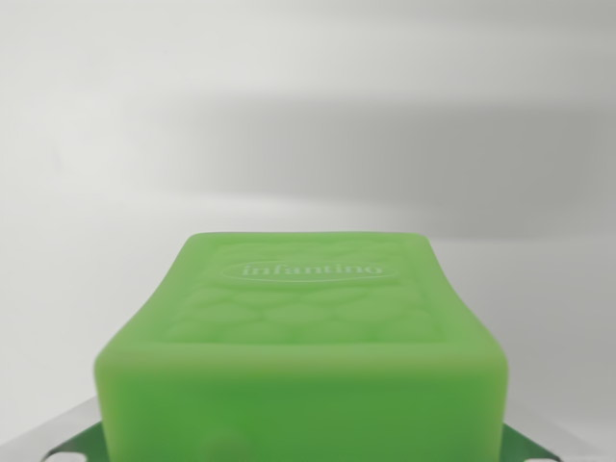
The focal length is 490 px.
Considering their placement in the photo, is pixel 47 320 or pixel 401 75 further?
pixel 47 320

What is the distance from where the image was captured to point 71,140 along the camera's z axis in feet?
0.77

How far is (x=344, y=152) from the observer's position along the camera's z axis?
0.769ft

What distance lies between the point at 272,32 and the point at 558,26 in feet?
0.42

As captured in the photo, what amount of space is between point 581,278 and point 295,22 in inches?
7.43

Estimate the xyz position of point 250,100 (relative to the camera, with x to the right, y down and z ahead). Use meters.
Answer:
(-0.030, -0.062, 0.228)

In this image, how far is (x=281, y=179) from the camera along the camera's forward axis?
238mm

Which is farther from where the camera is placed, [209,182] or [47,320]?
[47,320]

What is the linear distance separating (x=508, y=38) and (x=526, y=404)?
0.19 meters

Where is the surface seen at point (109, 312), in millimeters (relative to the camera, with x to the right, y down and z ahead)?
(-108, 42, 258)

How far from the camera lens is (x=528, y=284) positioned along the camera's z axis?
0.25 m

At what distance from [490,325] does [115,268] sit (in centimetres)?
19.7

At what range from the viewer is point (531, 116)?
229mm

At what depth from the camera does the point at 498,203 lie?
0.24 metres

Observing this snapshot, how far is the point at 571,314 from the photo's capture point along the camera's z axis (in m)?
0.26

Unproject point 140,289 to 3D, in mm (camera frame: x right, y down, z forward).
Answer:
(-91, 29, 254)

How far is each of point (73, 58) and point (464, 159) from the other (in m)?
0.19

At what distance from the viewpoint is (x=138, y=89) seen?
0.746 feet

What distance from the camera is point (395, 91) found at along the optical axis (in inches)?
8.93

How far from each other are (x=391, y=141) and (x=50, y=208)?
0.560 feet

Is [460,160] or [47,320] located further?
[47,320]
